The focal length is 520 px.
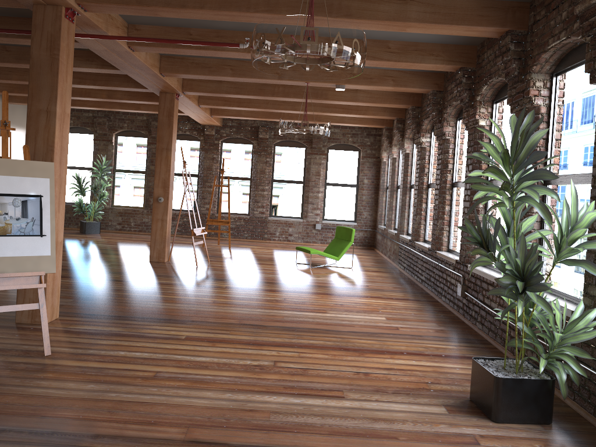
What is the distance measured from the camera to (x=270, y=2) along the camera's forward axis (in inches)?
194

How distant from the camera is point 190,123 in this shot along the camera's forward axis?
1414 cm

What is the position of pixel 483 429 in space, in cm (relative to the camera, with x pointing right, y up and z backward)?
(119, -148, -331)

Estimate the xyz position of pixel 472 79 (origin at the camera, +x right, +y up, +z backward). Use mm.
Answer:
(2171, 1493, -6401)

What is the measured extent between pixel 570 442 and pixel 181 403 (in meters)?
2.48

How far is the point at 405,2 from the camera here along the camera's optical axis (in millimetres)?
4917

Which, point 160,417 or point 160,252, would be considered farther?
point 160,252

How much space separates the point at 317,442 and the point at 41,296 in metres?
2.60

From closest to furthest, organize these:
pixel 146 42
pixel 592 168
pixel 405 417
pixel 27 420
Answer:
pixel 27 420 < pixel 405 417 < pixel 592 168 < pixel 146 42

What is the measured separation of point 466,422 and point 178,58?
254 inches

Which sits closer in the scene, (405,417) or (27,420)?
(27,420)

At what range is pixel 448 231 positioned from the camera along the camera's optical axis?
777cm

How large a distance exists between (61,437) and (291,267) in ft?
23.1

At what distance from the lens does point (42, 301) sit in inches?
166

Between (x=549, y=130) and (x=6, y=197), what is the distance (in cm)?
477

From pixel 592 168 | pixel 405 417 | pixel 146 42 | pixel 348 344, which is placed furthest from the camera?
pixel 146 42

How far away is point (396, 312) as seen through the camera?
6.51 meters

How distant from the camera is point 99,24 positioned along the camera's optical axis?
5551 millimetres

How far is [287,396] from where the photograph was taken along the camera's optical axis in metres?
3.65

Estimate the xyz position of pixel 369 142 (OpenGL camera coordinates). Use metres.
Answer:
(1.95, 1.56, -14.12)

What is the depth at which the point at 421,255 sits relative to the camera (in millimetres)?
8604

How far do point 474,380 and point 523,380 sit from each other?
0.39m
